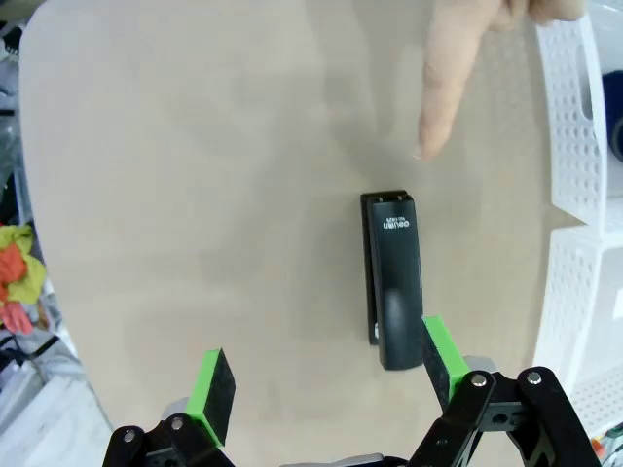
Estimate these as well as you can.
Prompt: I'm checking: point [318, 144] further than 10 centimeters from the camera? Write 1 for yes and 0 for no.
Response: 1

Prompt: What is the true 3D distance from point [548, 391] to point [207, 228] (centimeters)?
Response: Around 20.6 centimeters.

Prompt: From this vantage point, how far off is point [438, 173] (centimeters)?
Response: 24.1 centimeters.

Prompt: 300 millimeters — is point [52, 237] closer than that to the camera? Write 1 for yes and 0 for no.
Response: 1

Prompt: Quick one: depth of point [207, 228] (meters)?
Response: Depth: 0.226 meters.

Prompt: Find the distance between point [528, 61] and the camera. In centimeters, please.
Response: I'd estimate 22.2 centimeters.

